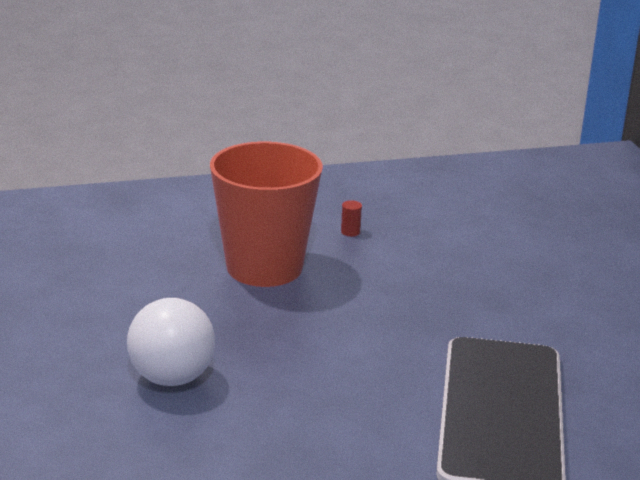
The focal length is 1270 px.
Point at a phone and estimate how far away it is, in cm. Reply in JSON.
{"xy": [501, 412], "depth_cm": 80.1}
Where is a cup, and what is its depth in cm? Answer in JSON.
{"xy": [265, 214], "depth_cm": 90.4}
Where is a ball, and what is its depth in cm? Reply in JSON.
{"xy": [171, 342], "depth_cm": 79.4}
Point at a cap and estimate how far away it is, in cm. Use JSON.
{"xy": [351, 218], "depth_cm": 100.9}
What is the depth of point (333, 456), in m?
0.770
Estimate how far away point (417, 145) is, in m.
3.144
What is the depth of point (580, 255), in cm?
100.3
